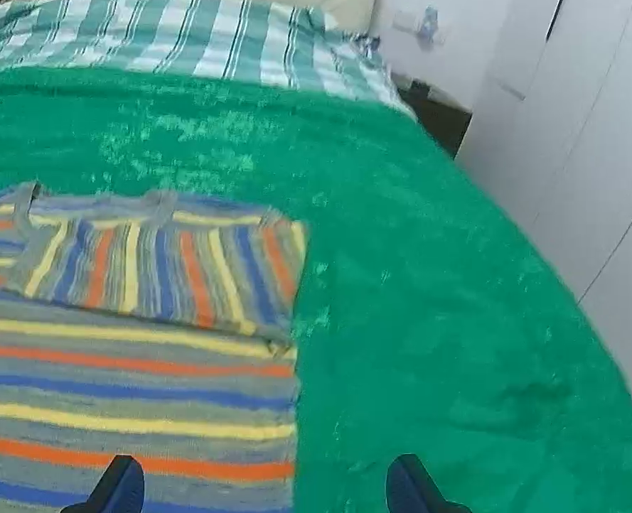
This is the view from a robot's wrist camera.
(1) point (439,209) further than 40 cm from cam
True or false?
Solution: true
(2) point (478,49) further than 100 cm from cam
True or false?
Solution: true
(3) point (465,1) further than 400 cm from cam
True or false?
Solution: false
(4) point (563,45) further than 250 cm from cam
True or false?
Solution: false
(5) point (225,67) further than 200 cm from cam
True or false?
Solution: false
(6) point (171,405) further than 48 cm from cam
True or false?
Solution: false
